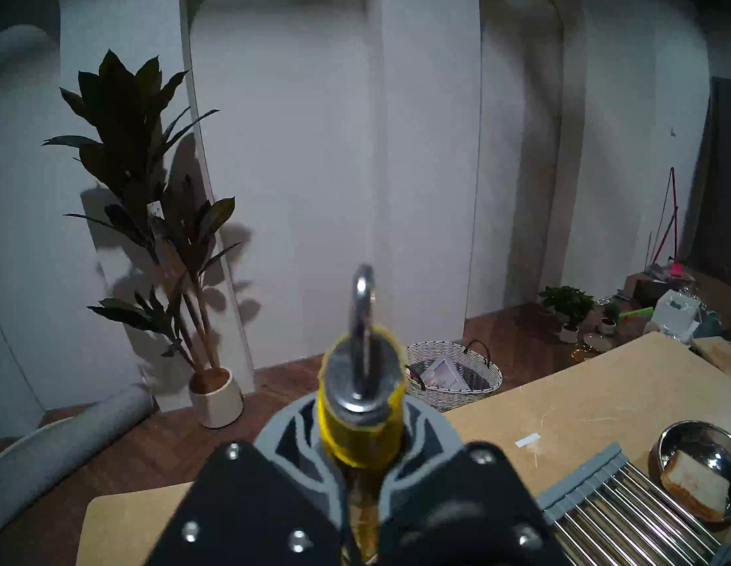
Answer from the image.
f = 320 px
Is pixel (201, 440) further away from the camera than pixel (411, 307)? No
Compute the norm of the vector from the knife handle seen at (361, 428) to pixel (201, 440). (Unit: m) approx 1.6 meters
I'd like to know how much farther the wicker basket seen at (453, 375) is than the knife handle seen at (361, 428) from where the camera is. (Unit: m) 1.2 meters farther.
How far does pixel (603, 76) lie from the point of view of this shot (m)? 1.7 meters, roughly.
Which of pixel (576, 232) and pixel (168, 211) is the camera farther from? Farther: pixel (576, 232)
